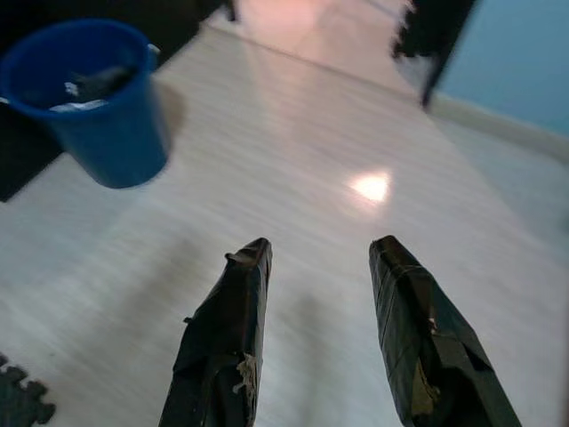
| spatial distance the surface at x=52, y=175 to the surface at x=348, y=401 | 86 cm. |
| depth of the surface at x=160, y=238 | 82 cm. |
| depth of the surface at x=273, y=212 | 84 cm. |
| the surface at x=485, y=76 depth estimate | 84 cm. |
